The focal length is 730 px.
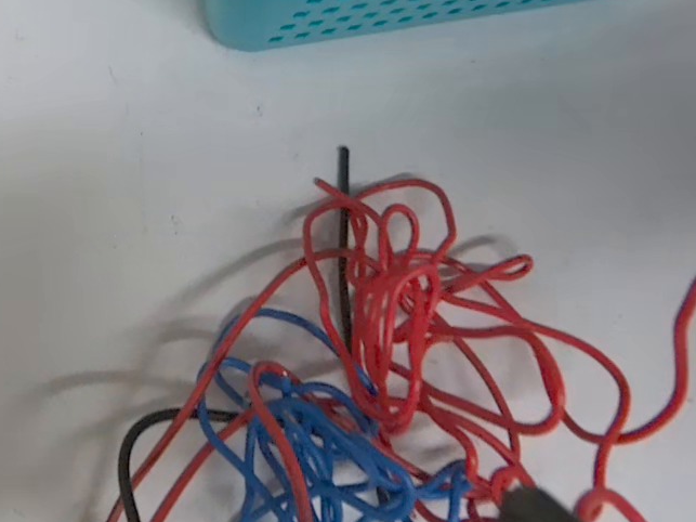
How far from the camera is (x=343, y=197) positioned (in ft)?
0.89

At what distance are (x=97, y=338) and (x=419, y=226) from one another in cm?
11.6

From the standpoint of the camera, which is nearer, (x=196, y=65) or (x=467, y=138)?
(x=196, y=65)

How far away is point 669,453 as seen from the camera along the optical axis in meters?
0.30

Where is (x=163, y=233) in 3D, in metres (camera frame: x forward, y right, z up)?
(0.251, -0.064, 0.008)

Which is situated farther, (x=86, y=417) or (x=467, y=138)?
(x=467, y=138)

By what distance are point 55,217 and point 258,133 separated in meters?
0.08

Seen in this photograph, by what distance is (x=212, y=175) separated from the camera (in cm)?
26.3

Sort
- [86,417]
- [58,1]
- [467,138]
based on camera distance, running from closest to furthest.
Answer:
1. [86,417]
2. [58,1]
3. [467,138]

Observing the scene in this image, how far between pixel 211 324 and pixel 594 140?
0.17 metres

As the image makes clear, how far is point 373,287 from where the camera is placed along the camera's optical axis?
0.26 metres

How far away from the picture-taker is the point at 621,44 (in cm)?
33.9

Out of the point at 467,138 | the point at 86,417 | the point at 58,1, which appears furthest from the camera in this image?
the point at 467,138

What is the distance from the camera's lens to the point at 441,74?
0.31 metres

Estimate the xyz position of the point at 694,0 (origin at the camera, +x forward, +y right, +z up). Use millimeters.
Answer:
(359, 146, 111)

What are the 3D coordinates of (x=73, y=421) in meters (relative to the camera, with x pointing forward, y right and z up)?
(0.228, -0.087, -0.048)

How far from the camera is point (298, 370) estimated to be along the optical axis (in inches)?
10.14

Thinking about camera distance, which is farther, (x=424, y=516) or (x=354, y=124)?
(x=354, y=124)

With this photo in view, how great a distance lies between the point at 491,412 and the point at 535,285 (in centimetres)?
5.0

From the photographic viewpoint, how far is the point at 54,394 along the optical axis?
0.23 meters

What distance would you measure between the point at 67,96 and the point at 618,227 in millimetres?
213

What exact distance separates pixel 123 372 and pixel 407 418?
0.292 ft

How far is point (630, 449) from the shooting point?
0.29m
